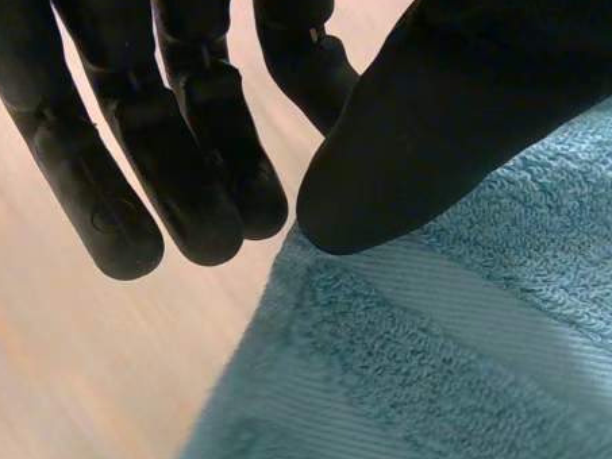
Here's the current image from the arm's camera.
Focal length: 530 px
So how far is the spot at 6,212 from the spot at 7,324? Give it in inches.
4.9in.
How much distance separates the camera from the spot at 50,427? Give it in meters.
0.479m.
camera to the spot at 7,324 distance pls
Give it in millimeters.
510mm.
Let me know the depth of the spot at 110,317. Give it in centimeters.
52.5cm.
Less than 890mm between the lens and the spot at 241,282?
Yes.
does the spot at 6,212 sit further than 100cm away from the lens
No.
